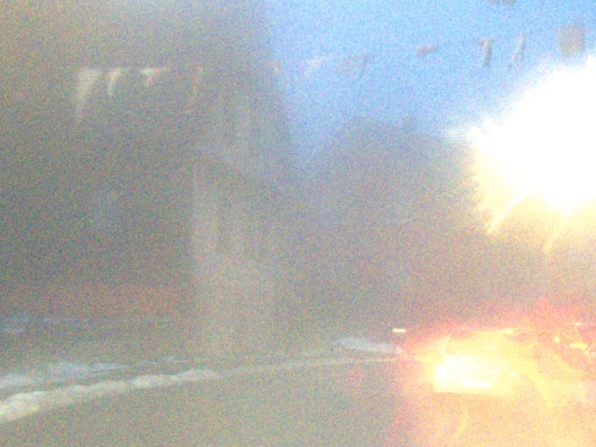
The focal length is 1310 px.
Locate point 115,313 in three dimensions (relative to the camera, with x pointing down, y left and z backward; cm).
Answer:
(215, 455, -3271)

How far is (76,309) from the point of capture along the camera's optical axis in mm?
32995

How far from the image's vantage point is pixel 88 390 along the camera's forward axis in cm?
1949

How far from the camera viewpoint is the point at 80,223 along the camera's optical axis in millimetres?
33279

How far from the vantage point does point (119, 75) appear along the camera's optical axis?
66.8ft

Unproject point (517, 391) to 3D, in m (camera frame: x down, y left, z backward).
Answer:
(2.69, -3.70, -21.78)

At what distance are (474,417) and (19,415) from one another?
869cm

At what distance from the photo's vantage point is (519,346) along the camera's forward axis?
21.9 metres

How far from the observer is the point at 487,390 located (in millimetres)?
21777

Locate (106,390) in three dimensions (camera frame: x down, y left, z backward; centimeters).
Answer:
(244, 293, -2003)

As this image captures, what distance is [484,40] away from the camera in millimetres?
16978

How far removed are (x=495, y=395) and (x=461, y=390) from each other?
1.97 feet

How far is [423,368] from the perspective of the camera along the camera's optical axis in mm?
22168

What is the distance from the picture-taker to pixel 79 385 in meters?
19.7
